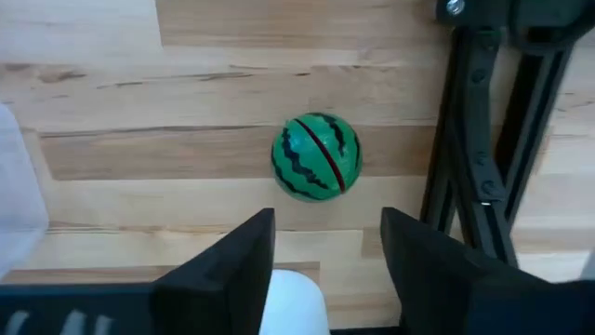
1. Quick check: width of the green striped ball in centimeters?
5.7
